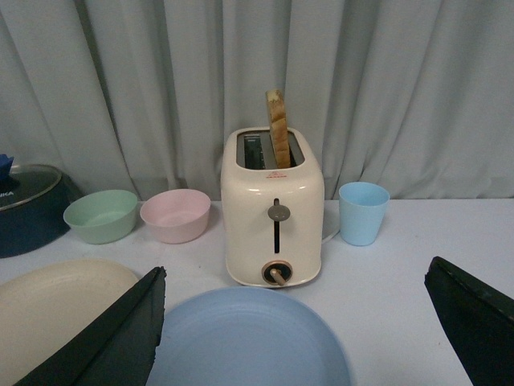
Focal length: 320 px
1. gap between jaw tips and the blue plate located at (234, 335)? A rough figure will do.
30 centimeters.
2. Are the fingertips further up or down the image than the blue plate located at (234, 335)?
Up.
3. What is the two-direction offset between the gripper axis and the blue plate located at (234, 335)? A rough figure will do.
Left: 3 centimeters; down: 25 centimeters.
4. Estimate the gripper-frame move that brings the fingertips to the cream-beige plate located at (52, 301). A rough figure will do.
Left: 28 centimeters; down: 26 centimeters; forward: 22 centimeters.
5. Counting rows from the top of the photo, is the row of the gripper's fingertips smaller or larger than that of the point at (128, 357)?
Smaller.
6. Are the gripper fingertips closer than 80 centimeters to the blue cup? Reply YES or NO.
YES.
